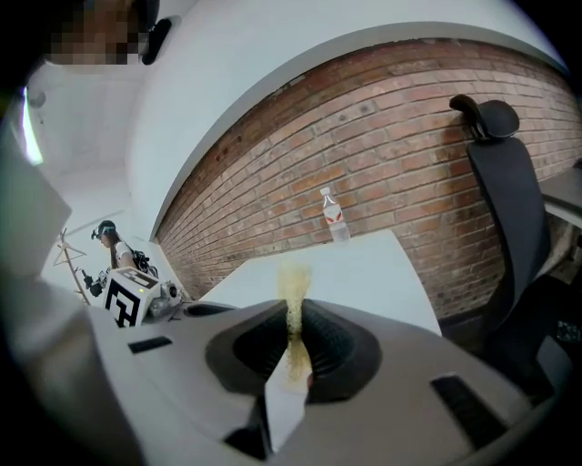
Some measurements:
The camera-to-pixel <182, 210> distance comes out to 1.012 m.
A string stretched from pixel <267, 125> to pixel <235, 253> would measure 0.773 m.
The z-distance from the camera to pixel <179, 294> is 0.169 m.
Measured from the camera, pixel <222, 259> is 0.986 m away.
